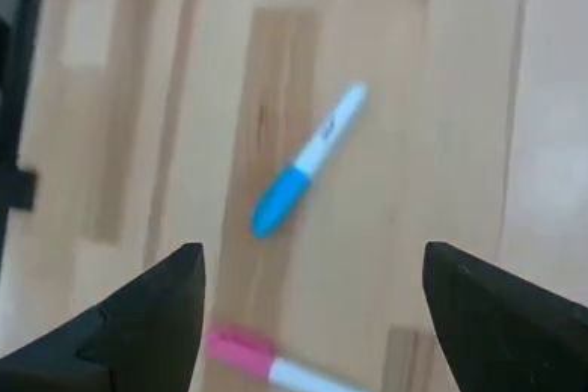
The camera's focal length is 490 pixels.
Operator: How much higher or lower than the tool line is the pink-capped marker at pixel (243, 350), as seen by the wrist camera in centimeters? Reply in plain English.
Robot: Jog 10.9 cm down.
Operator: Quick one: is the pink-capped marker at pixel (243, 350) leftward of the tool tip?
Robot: Yes
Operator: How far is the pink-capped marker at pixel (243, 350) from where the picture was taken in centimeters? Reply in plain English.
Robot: Approximately 24.0 cm.
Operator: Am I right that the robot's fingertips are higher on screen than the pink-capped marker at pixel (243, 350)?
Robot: Yes.
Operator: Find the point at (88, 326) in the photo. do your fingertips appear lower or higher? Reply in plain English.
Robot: In the photo, the fingertips appear higher than the point at (88, 326).
